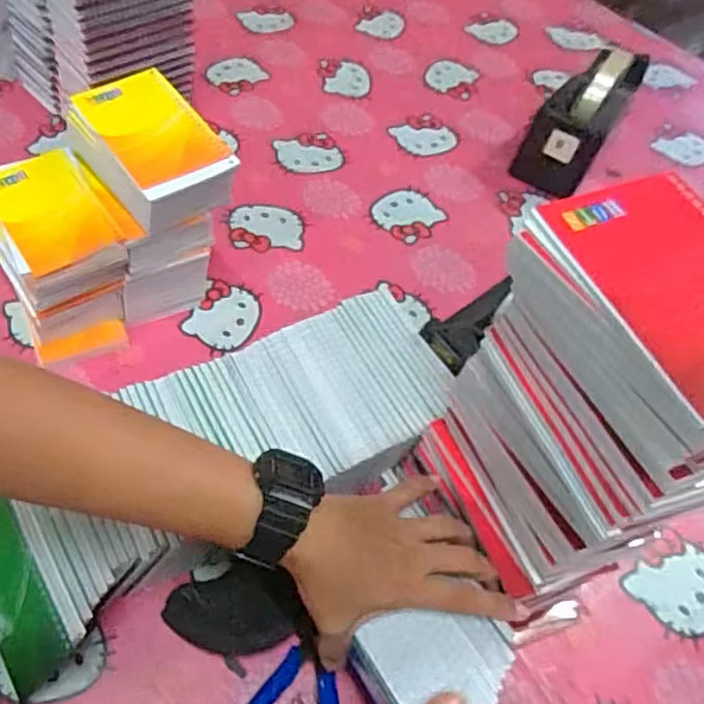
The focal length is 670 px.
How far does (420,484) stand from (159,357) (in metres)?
0.277

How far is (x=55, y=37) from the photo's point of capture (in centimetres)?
68.6

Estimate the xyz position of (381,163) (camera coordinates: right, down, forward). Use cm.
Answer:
(2.6, -22.4, 82.3)

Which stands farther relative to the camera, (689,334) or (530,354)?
(530,354)

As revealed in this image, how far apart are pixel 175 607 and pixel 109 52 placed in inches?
22.91

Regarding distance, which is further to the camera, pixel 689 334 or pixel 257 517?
pixel 257 517

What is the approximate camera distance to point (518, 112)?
92.8 cm

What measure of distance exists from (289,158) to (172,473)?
53.5cm

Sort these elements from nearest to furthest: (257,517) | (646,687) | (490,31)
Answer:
(257,517), (646,687), (490,31)

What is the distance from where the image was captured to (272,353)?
0.531 m

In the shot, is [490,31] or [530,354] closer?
[530,354]

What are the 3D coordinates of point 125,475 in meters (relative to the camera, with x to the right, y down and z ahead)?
(-0.123, 0.066, 0.339)

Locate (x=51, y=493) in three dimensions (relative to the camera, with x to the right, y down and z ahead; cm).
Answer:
(-15.9, 7.5, 32.6)

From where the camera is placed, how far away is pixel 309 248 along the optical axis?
0.713 metres

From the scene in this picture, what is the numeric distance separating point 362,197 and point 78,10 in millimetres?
356

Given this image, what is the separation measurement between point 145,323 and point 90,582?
273 mm

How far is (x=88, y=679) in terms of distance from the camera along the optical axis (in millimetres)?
431

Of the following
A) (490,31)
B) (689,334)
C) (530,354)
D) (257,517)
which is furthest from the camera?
(490,31)

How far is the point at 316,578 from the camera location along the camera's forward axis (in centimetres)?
38.4

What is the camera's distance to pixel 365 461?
493 mm

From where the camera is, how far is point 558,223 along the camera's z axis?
0.363 metres

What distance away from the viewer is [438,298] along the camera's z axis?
71.2 cm

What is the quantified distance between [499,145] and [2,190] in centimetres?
59.5
